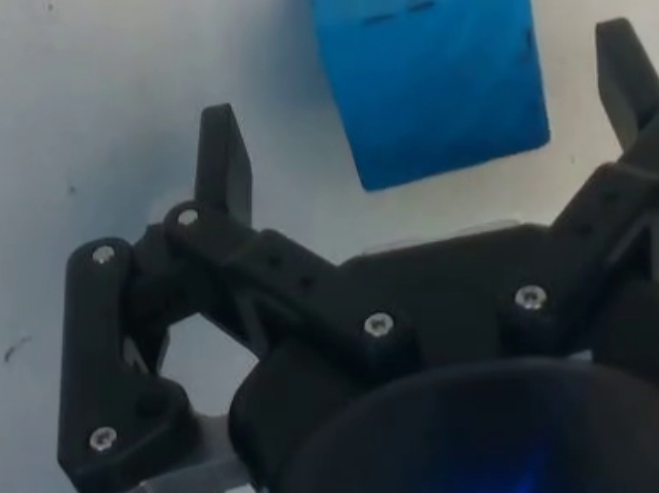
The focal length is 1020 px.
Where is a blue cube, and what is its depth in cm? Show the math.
Position in the image: (426, 41)
Opposite edges: (325, 69), (532, 13)
Apparent size = √((532 - 325)² + (69 - 13)²) = 214 px
Real size ≈ 4.9 cm
Distance from the camera = focal length × real size / apparent size = 1020 × 4.9 / 214 = 23.4 cm
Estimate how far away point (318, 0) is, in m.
0.248
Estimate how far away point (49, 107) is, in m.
0.299
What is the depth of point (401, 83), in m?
0.244
